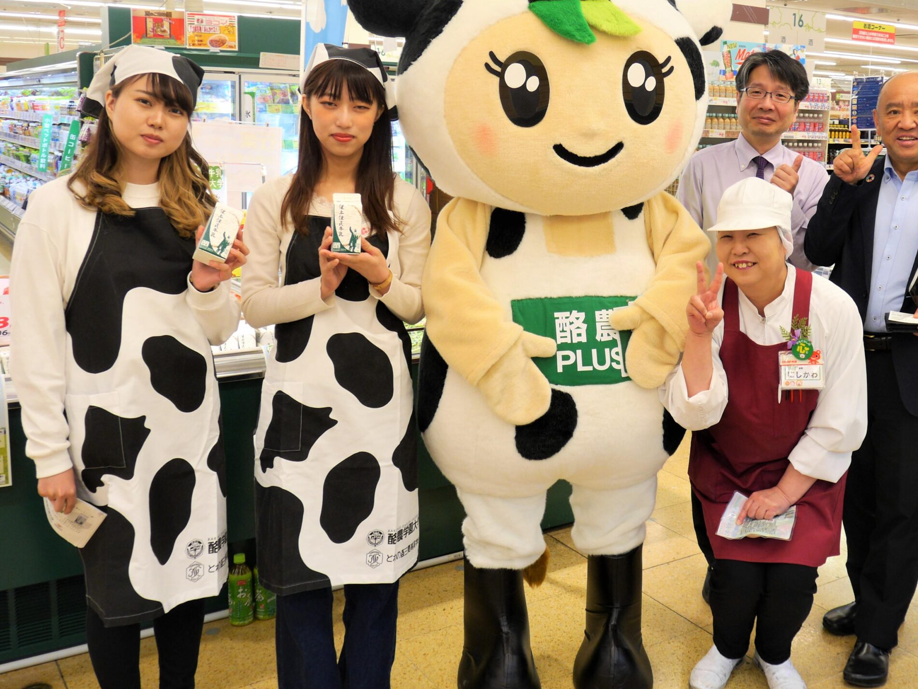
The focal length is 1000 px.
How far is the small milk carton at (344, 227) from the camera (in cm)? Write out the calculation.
Edges: (348, 193), (345, 253)
Actual size ≈ 13.9 cm
Apparent size = sqrt((348 - 345)^2 + (253 - 193)^2) = 60 px
Distance = focal length * actual size / apparent size = 1000 * 13.9 / 60 = 231.7 cm
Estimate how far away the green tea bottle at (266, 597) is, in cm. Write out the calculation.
Edges: (256, 567), (257, 618)
Actual size ≈ 15.1 cm
Apparent size = sqrt((257 - 256)^2 + (618 - 567)^2) = 51 px
Distance = focal length * actual size / apparent size = 1000 * 15.1 / 51 = 296.1 cm
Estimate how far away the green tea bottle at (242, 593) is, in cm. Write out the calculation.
Edges: (240, 552), (242, 625)
Actual size ≈ 21.8 cm
Apparent size = sqrt((242 - 240)^2 + (625 - 552)^2) = 73 px
Distance = focal length * actual size / apparent size = 1000 * 21.8 / 73 = 298.6 cm
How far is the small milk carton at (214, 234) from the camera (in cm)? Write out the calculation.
Edges: (230, 206), (205, 263)
Actual size ≈ 14.8 cm
Apparent size = sqrt((230 - 205)^2 + (263 - 206)^2) = 62 px
Distance = focal length * actual size / apparent size = 1000 * 14.8 / 62 = 238.7 cm
